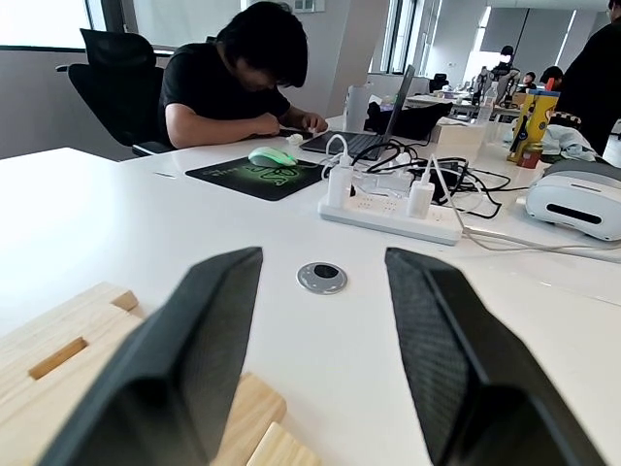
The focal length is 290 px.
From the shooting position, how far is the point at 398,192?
0.60 meters

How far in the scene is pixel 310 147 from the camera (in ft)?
2.95

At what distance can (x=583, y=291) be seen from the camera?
34.3 cm

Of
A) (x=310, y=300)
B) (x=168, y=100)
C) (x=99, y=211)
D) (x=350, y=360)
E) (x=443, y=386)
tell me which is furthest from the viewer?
(x=168, y=100)

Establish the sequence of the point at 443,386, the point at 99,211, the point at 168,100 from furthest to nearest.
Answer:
the point at 168,100, the point at 99,211, the point at 443,386

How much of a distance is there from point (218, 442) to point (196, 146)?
898 mm

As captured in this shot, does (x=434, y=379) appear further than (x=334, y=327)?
No

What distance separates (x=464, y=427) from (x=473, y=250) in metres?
0.40

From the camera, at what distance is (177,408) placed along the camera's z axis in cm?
5.5

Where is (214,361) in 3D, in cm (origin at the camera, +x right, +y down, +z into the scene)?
(-2.3, 2.7, 6.8)

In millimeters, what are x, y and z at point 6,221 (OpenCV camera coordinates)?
(-425, -34, 398)

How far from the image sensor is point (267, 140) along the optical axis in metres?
0.97

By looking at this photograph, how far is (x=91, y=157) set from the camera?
0.66 m

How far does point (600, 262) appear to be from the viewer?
0.41 m

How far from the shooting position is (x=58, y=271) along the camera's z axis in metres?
0.32

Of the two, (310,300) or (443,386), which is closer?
(443,386)

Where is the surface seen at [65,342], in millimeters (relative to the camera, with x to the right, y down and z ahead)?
(-177, 68, 208)

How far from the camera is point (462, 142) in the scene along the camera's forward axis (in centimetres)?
109.3

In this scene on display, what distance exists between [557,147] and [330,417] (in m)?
1.23

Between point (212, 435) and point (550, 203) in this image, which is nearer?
point (212, 435)

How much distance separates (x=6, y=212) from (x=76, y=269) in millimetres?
224

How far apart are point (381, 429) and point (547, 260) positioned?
1.171ft

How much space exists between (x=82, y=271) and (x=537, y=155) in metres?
1.05
